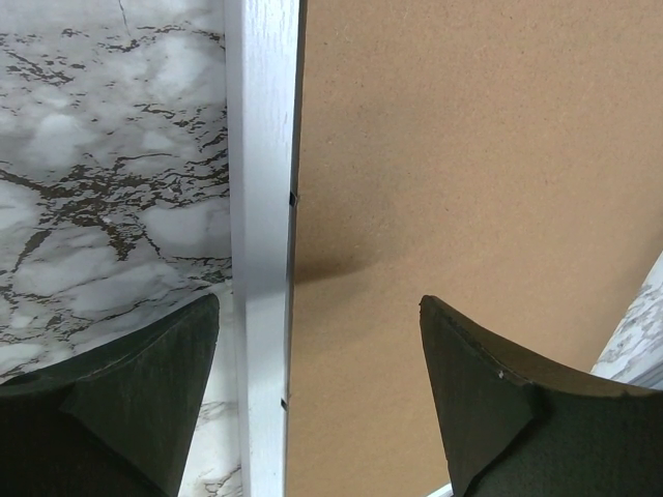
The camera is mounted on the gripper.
What's the distance from my viewpoint to point <373, 429> in cm? The camera is 24.9cm from point <373, 429>.
What's the distance from my viewpoint to point <409, 196> in cm? The camera is 16.7cm from point <409, 196>.
What's the distance from my viewpoint to point <177, 440> in cm? The camera is 11.2cm from point <177, 440>.
What's the distance from my viewpoint to point <53, 312> in cm? The camera is 12.5cm from point <53, 312>.
What's the distance from my viewpoint to point <635, 200> in cm? The camera is 27.2cm from point <635, 200>.
What's the distance from my viewpoint to point <304, 16> in cm? The camera is 11.1cm from point <304, 16>.
Find out if point <287, 401> is farther than 10cm from the camera yes
